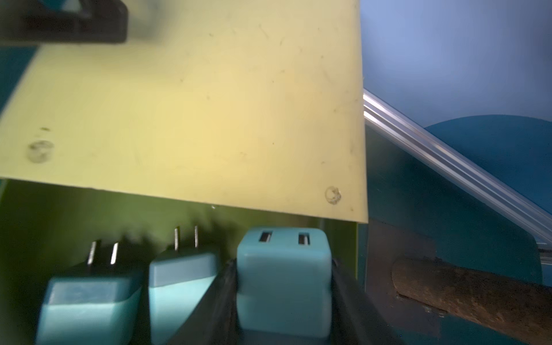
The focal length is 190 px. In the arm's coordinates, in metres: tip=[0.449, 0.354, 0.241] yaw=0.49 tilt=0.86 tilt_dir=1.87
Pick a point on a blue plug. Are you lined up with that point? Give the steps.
Blue plug: at (284, 287)
Where the gripper would land if it went straight down: (275, 278)
Gap right in the image ≈ 0.000 m
Gap up in the image ≈ -0.001 m
Image right, in the arm's axes = (cos(yaw), sin(yaw)) = (cos(0.49), sin(0.49)) = (0.882, 0.471)
Image up, in the arm's axes = (-sin(yaw), cos(yaw)) = (-0.471, 0.882)
Move = gap right × image right + gap up × image up = 0.000 × (0.882, 0.471) + (-0.001) × (-0.471, 0.882) = (0.000, -0.001) m
Goal = tip + move = (0.449, 0.354) + (0.000, -0.001) = (0.449, 0.353) m
Distance to move = √(0.000² + (-0.001)²) = 0.001 m
Lined up (within 0.02 m)? 0.001 < 0.02, so yes
